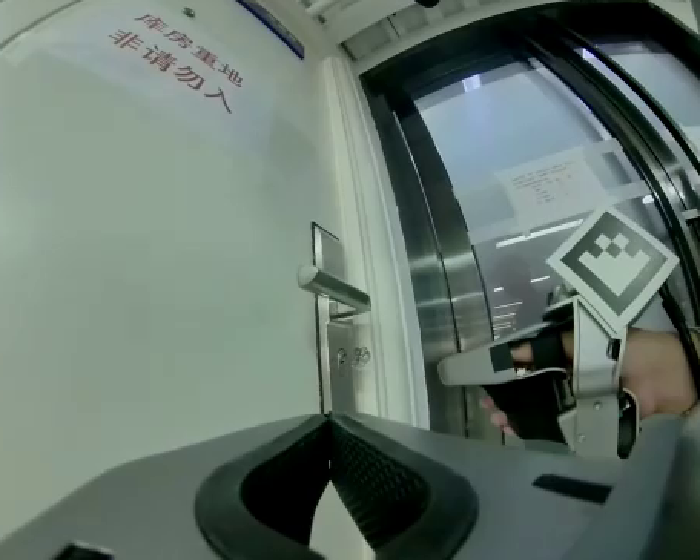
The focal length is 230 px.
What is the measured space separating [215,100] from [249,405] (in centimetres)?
36.3

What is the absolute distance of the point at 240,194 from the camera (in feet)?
0.78

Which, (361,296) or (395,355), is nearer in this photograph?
(361,296)

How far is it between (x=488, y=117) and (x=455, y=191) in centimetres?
37.6

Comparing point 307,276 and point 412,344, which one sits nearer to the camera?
point 307,276

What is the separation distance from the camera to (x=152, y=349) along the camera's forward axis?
0.410 feet

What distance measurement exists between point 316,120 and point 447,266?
1.828 feet

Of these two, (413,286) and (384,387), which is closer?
(384,387)

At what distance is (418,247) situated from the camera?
691mm

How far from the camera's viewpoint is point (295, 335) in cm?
25.6

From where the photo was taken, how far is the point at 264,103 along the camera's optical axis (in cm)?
32.1

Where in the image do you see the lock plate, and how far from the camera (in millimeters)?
(333,326), 303 millimeters

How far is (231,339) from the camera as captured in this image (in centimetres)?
18.5

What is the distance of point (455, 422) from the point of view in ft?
1.69

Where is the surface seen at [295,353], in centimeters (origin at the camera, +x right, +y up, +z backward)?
(-6.1, -8.4, -24.8)

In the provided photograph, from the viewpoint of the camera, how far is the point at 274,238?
0.883 feet

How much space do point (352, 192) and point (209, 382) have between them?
1.335 feet

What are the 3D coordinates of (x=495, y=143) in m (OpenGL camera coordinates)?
(0.536, 0.506, -0.739)
